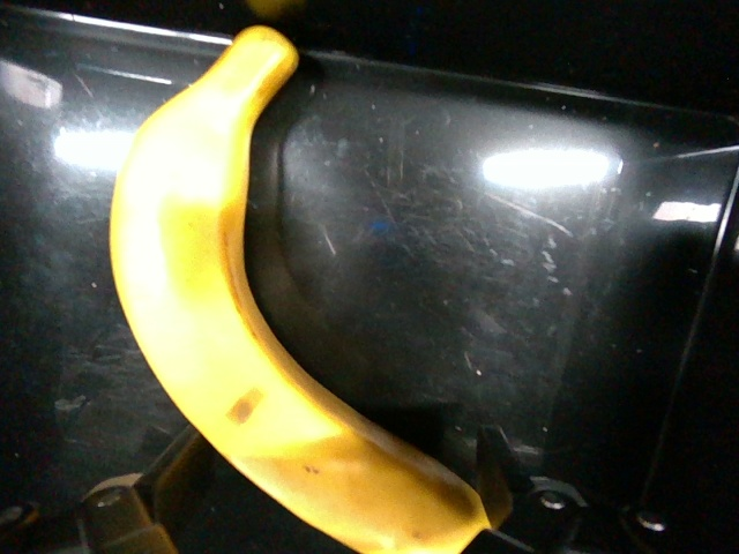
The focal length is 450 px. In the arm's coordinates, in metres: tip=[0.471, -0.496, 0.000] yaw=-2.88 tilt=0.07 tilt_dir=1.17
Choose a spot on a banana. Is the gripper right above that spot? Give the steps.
Banana: pixel (335, 468)
Going straight down, the gripper lands at: (345, 451)
Error right in the picture ≈ 0.001 m
Error up in the picture ≈ 0.010 m (measured in the arm's xy plane; from this camera angle, the point appears below the landing spot)
Picture right, in the arm's axes = (cos(yaw), sin(yaw)) = (cos(-2.88), sin(-2.88)) = (-0.966, -0.259)
Picture up, in the arm's axes = (-sin(yaw), cos(yaw)) = (0.259, -0.966)
Move = error right × picture right + error up × picture up = 0.001 × (-0.966, -0.259) + 0.010 × (0.259, -0.966) = (0.002, -0.010) m
Target = tip + move = (0.471, -0.496) + (0.002, -0.010) = (0.473, -0.506) m
Length of the move = √(0.002² + (-0.010)²) = 0.010 m
Lined up (within 0.02 m)? 0.010 < 0.02, so yes
